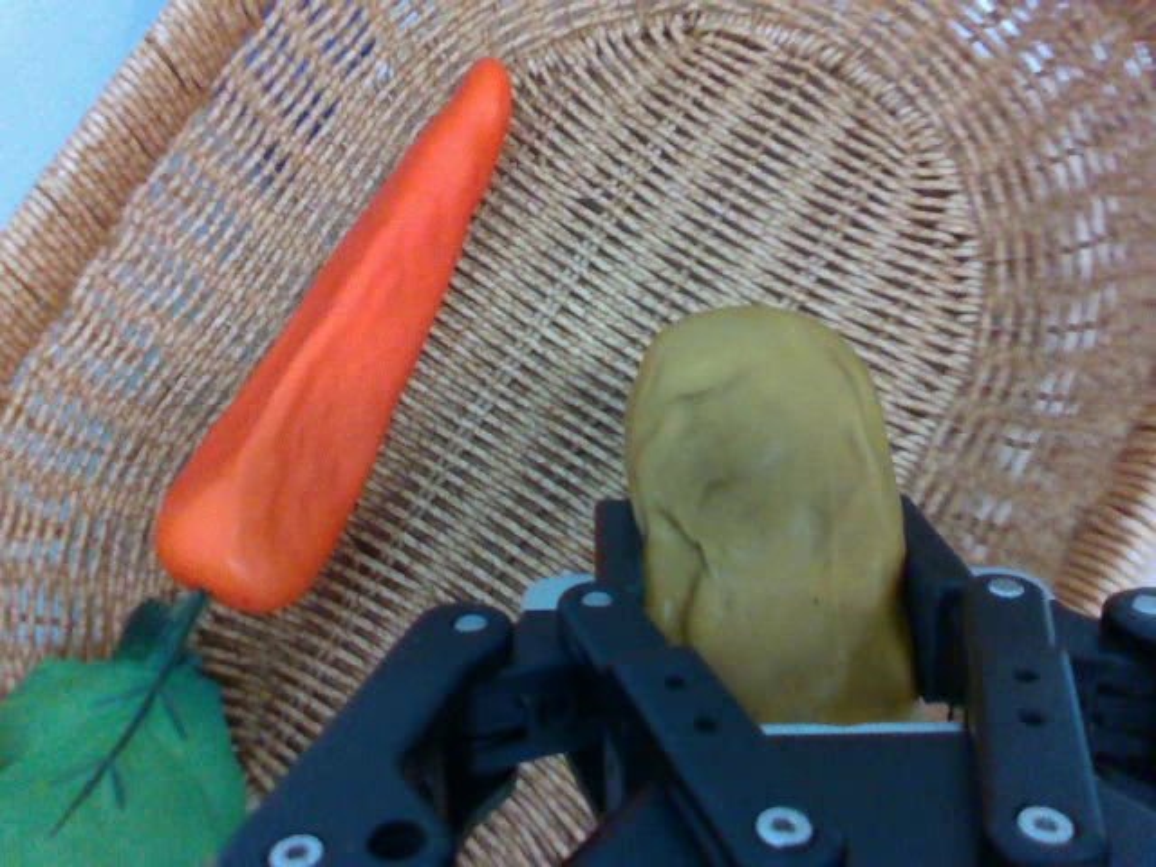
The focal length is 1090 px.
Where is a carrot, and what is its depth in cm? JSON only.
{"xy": [255, 513], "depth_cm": 26.5}
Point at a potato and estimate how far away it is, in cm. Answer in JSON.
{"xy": [764, 495], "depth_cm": 16.4}
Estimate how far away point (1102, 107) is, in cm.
28.3
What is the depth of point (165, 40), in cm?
27.7
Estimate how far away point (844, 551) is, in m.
0.163
